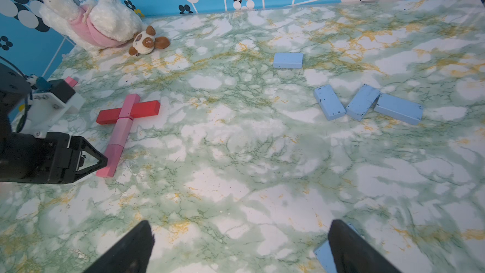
Operator: Give the along-axis distance from the fingertip plane to the single light blue block.
[A] 0.342 metres [B] 0.664 metres [C] 1.289 metres [D] 0.176 metres
Robot: A
Operator: Where does the single light blue block sit laterally compared with the fingertips?
[A] 0.107 metres to the right [B] 0.107 metres to the left
Robot: A
Operator: Determine the vertical component, in the gripper camera image, of the single light blue block's offset from the gripper's pointing line.
[A] 0.028 metres down [B] 0.028 metres up
Robot: B
